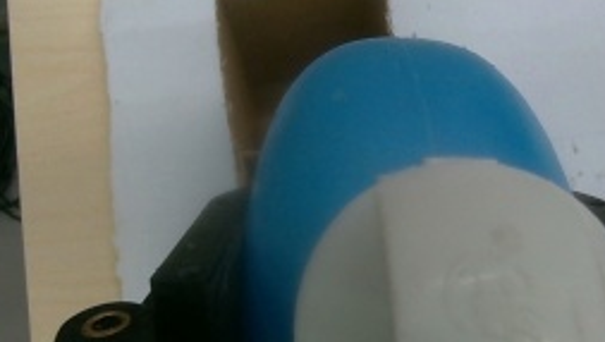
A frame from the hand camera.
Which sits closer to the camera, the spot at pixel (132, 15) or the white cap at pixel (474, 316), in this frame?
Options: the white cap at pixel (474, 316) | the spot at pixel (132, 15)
the white cap at pixel (474, 316)
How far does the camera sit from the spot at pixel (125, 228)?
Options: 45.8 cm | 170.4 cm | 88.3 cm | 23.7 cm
45.8 cm
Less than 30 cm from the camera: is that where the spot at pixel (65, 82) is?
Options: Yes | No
No
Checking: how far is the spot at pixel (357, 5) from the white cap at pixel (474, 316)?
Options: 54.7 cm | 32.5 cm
32.5 cm
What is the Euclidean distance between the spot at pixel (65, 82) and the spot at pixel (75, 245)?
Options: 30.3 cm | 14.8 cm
14.8 cm
